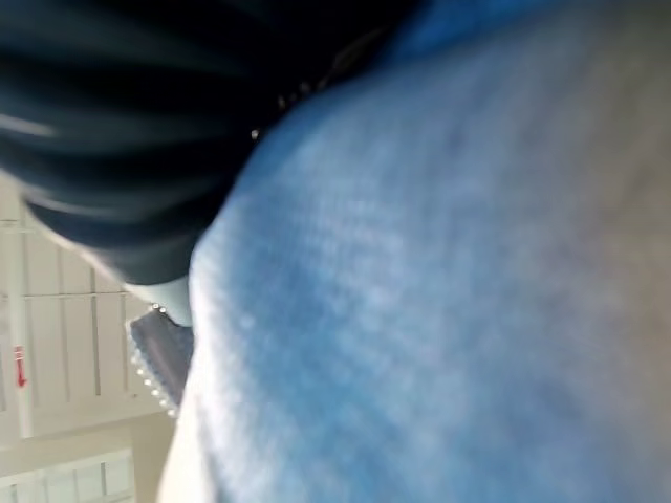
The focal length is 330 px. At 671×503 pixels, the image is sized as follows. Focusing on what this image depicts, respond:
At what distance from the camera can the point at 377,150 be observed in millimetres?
62

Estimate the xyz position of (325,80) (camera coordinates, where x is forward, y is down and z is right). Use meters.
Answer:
(0.074, -0.042, 0.001)

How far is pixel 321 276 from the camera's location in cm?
6.6

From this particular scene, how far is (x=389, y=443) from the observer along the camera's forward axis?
0.054 m

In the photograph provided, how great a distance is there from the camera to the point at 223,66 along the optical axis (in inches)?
2.42

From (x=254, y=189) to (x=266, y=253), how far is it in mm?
15

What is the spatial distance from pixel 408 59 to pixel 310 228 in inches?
1.47

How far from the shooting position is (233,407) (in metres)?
0.069

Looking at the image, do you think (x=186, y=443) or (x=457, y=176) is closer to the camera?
(x=457, y=176)

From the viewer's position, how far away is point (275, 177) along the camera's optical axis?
7.2 cm

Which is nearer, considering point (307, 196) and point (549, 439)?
point (549, 439)

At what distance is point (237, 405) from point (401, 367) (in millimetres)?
35

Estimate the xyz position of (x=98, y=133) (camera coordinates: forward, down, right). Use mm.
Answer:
(61, -25, -41)

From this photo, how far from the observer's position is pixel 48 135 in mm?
60

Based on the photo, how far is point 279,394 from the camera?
0.065 metres

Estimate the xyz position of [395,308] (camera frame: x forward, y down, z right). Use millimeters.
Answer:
(58, 7, 13)

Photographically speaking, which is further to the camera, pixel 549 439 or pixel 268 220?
pixel 268 220

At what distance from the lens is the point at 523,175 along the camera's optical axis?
50 millimetres

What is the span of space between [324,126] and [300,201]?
16 mm

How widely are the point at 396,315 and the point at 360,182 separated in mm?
26
